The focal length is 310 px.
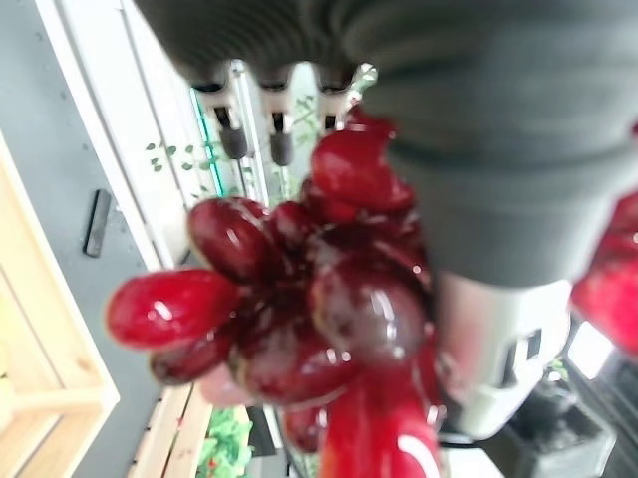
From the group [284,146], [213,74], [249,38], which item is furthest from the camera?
[284,146]

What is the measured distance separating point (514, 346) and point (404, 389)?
0.135 feet

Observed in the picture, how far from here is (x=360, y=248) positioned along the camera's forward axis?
98mm

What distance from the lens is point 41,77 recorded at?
543mm

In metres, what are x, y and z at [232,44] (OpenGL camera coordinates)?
(-0.023, 0.052, -0.076)

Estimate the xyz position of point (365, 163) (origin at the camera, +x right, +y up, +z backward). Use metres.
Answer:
(0.013, 0.031, -0.104)

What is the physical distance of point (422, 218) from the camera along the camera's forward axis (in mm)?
67

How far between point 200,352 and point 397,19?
0.348 feet

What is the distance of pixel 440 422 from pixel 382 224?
0.071 m

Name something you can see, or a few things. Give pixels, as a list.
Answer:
- red grapes (298, 300)

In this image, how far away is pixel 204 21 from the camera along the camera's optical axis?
7.0 centimetres

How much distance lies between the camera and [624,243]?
139mm

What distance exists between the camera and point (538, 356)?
76mm

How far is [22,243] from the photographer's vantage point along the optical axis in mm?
319

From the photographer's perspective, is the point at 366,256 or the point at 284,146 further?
the point at 284,146

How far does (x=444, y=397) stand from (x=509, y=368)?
0.089 ft

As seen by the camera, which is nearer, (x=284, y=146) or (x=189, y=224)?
(x=189, y=224)

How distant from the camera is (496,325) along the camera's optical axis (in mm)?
66
